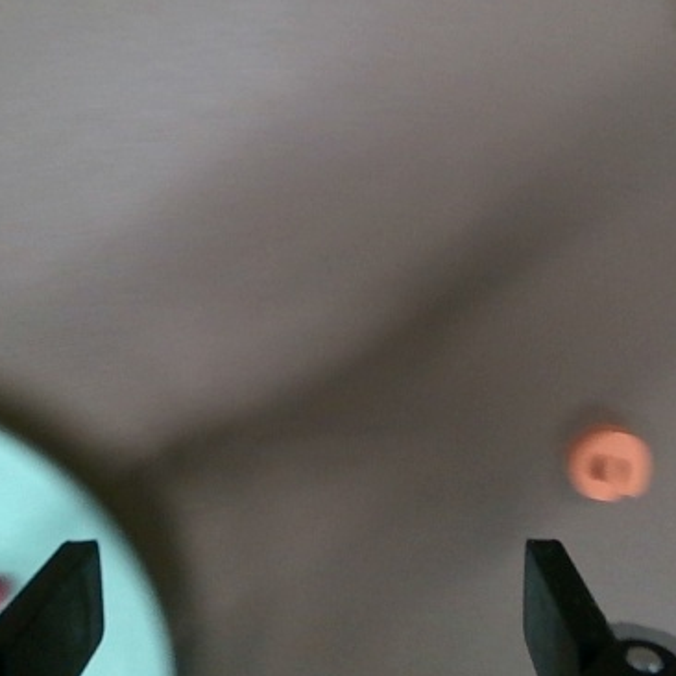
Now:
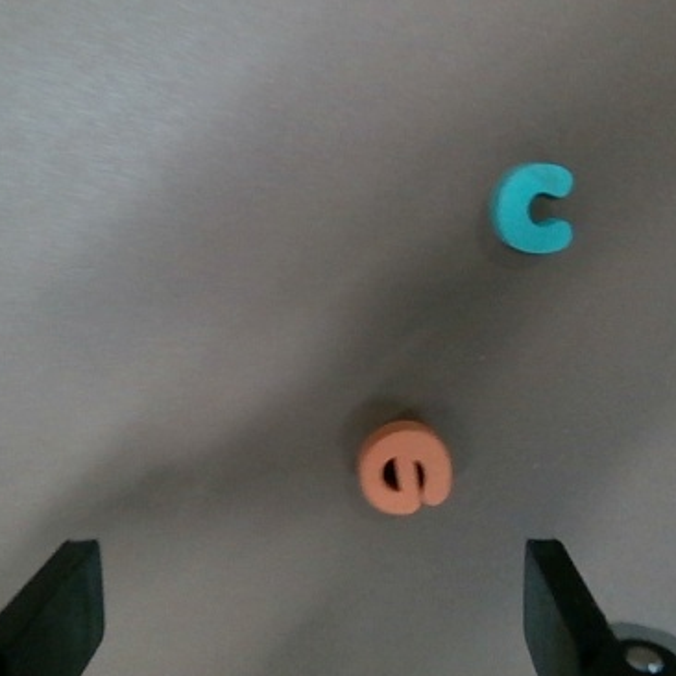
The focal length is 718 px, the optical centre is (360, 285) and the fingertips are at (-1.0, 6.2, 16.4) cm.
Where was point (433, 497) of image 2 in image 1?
[632, 490]
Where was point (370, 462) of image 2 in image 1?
[581, 454]
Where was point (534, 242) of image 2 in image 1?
out of view
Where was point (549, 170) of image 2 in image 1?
out of view
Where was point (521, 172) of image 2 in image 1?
out of view
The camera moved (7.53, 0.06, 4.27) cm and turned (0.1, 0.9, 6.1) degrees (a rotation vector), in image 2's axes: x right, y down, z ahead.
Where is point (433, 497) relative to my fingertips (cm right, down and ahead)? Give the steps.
Match in image 1: (632, 490)
Lens distortion: small
Corrected for the turn = (632, 490) rotated by (-0.1, -0.9, -6.1) degrees = (639, 461)
Parallax in x = 639 - 433 = 206 px
Pixels from centre = 639 - 360 = 279 px
Depth = (focal length * move right - pixels from centre * move ahead) / parallax = (718 * 7.53 - 279 * 4.27) / 206 = (5406.54 - 1191.33) / 206 = 4215.21 / 206 = 20.5 cm
Right of the camera = (x - centre x) * depth / focal length = (433 - 360) * 20.5 / 718 = 2.1 cm
Down from the camera = (y - centre y) * depth / focal length = (497 - 285) * 20.5 / 718 = 6.1 cm
From the fingertips = (right, down, depth) - fingertips = (2.1, 6.1, 20.5) - (-1.0, 6.2, 16.4) = (3.1, -0.1, 4.1) cm
Would closing now pinch that exact spot? no
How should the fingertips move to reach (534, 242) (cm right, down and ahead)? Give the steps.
Match in image 1: out of view, so can't triangulate
Depth by eye ≈ 19.3 cm
Right of the camera = (x - centre x) * depth / focal length = (534 - 360) * 19.3 / 718 = 4.7 cm
Down from the camera = (y - centre y) * depth / focal length = (242 - 285) * 19.3 / 718 = -1.2 cm
From the fingertips = (right, down, depth) - fingertips = (4.7, -1.2, 19.3) - (-1.0, 6.2, 16.4) = (5.7, -7.4, 2.9) cm
Would closing now pinch that exact spot? no
